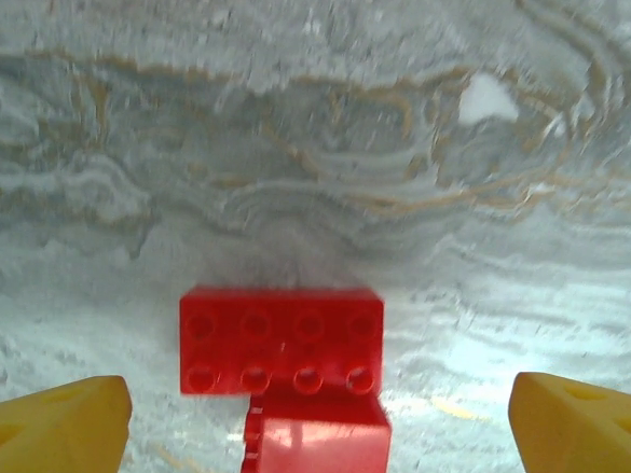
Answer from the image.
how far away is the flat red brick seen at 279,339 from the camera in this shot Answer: The flat red brick seen at 279,339 sits about 129 millimetres away.
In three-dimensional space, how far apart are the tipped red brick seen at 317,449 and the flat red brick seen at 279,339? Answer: My estimate is 33 millimetres.
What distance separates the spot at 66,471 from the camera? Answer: 71 millimetres from the camera.
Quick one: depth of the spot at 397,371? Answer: Looks like 154 millimetres.
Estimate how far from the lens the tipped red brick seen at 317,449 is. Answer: 119 millimetres from the camera.
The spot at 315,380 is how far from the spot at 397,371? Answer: About 41 millimetres apart.
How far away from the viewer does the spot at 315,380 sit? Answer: The depth is 127 millimetres.
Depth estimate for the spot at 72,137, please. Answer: 142 millimetres.
